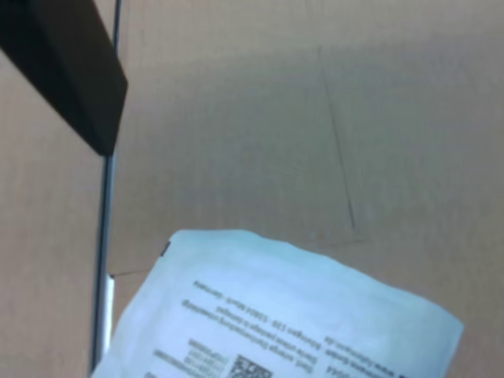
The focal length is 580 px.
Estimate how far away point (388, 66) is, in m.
0.214
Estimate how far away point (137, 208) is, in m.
0.181
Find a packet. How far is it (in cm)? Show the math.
Location: (284, 312)
Endpoints: (128, 304), (436, 304)
Apparent size = 436 − 128 = 308 px
Actual size ≈ 6.9 cm
Depth = focal length × actual size / apparent size = 580 × 6.9 / 308 = 13.0 cm
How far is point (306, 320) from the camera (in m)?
0.128
